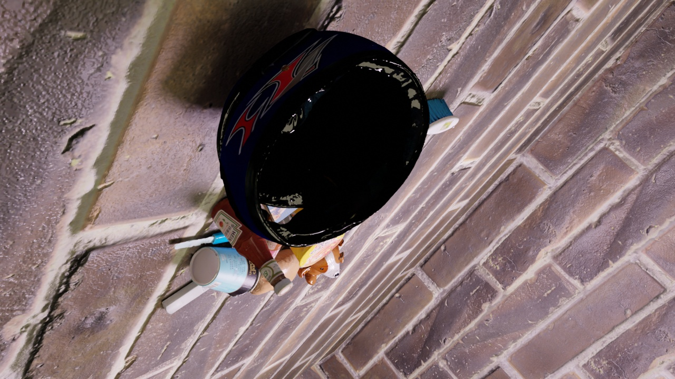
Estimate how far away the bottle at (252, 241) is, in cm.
87.6
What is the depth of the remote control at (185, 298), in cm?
108.0
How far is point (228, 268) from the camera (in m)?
0.95
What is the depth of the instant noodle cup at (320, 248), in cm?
116.6
